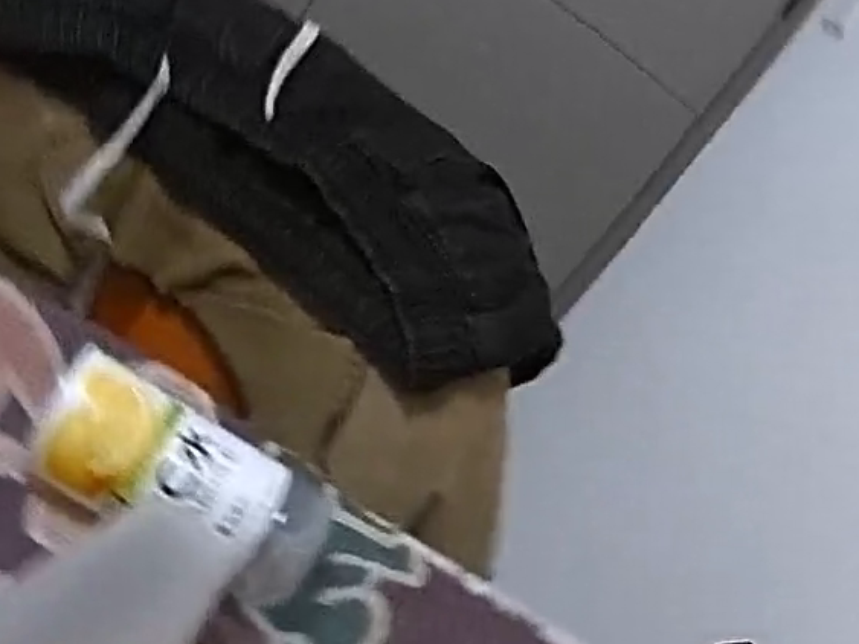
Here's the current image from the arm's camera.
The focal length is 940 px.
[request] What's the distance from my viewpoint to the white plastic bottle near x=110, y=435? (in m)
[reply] About 0.384 meters.
